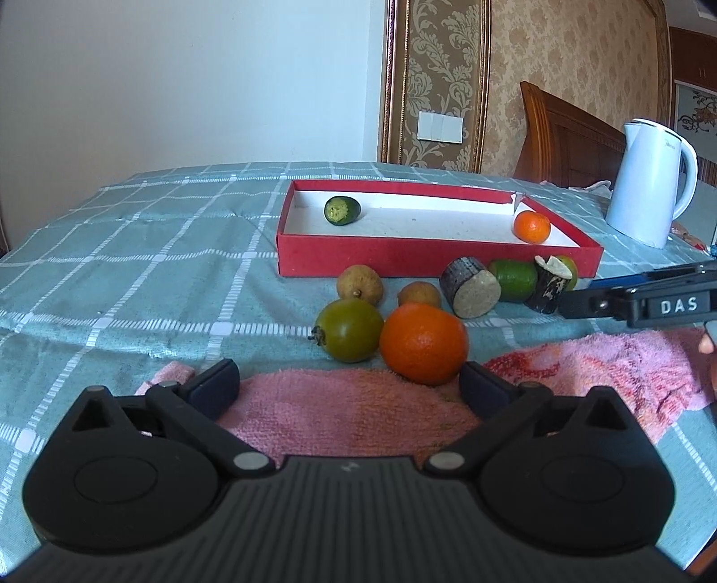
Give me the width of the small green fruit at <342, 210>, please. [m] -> 0.039 m.
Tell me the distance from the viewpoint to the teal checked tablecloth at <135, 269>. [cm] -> 24.7 cm.
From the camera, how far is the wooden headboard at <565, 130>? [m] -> 1.091 m.
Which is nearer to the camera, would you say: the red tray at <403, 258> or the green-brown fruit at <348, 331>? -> The green-brown fruit.
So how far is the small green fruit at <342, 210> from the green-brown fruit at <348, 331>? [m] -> 0.202 m.
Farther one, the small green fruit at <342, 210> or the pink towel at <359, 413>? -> The small green fruit.
